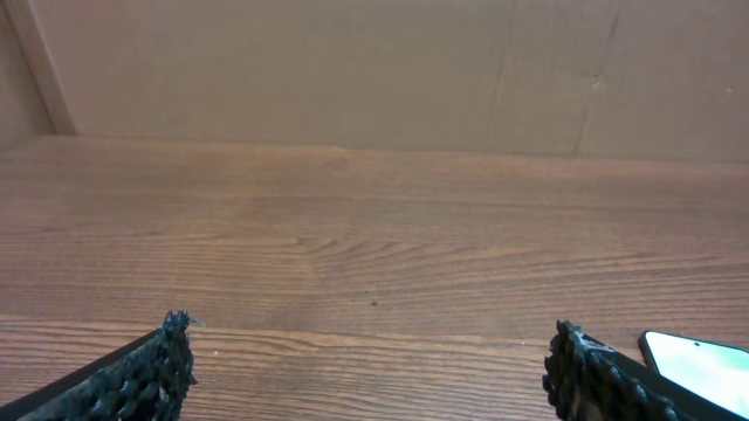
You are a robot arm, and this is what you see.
The forward offset of the phone from the gripper's fingertips along the approach axis is 12.7 cm.
Centering the tool tip on the phone calls for a sideways translation of 24.2 cm to the right.
In the gripper's frame, the phone sits relative to its pointing line, up or down, at 15.1 cm down.
